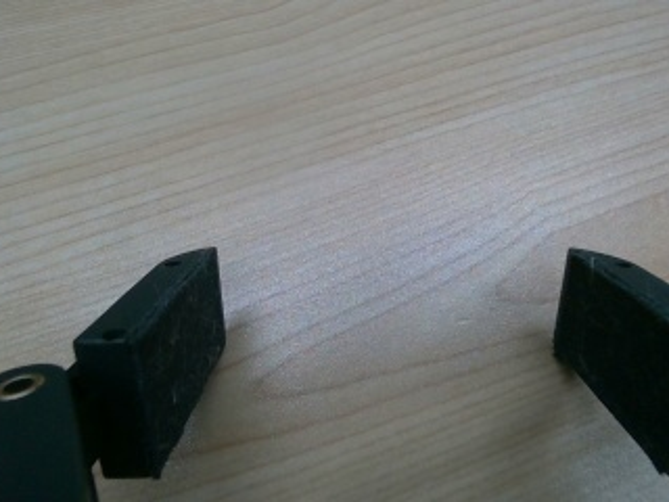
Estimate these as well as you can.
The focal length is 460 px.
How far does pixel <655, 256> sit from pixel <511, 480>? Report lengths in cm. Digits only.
6.9
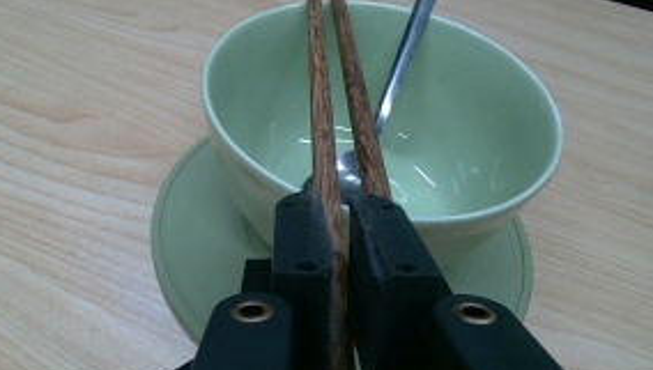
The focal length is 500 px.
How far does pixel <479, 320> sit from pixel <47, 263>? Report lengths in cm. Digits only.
17.4
